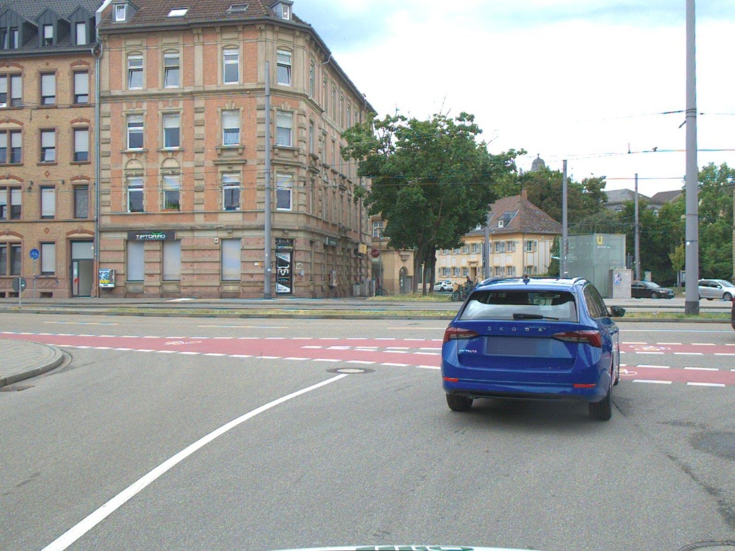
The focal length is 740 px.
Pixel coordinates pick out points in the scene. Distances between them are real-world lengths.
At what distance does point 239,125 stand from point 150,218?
7549 mm

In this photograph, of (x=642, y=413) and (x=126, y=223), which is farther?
(x=126, y=223)

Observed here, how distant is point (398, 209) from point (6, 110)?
24.9 meters

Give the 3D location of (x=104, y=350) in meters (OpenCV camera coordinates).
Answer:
(-5.73, 1.56, 16.24)

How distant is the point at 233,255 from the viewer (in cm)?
4354

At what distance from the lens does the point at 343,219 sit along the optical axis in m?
56.2

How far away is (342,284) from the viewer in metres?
56.2

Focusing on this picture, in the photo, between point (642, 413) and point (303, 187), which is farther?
point (303, 187)

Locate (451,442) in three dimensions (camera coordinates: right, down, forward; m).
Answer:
(0.77, 1.46, 6.80)

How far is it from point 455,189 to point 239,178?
12.5 meters

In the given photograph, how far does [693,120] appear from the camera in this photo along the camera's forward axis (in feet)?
75.3

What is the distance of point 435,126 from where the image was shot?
42393mm

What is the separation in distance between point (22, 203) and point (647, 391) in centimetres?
4426

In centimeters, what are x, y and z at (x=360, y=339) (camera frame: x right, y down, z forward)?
(-16, 142, 1729)

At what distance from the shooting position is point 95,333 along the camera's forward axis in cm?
2092

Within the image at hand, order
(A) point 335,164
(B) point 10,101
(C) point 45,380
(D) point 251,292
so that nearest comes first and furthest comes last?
(C) point 45,380 → (D) point 251,292 → (B) point 10,101 → (A) point 335,164

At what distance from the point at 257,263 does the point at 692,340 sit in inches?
1188

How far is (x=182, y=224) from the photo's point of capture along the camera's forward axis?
43.9 m

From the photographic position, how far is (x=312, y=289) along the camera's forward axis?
46770 millimetres

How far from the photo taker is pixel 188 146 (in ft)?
144

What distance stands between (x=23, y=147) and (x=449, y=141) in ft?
85.5

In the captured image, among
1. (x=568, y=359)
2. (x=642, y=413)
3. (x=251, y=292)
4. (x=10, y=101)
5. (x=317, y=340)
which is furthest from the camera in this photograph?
(x=10, y=101)
